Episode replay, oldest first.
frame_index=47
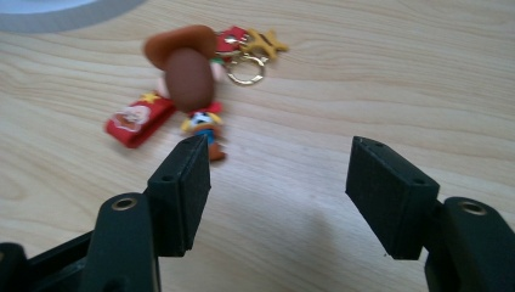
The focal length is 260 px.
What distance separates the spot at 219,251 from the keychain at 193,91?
7.6 centimeters

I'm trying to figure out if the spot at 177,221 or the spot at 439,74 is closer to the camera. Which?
the spot at 177,221

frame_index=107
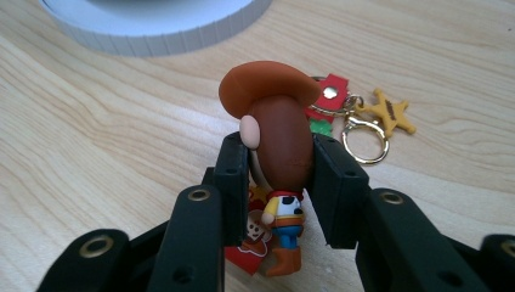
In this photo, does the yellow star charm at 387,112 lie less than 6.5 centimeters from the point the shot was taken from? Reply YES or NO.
NO

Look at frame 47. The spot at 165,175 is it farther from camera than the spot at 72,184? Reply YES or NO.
NO

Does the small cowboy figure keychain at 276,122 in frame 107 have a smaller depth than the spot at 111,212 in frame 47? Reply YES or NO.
NO

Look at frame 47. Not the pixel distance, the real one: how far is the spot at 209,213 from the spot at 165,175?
5.9 centimeters

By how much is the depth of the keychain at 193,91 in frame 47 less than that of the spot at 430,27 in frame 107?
4.5 centimeters

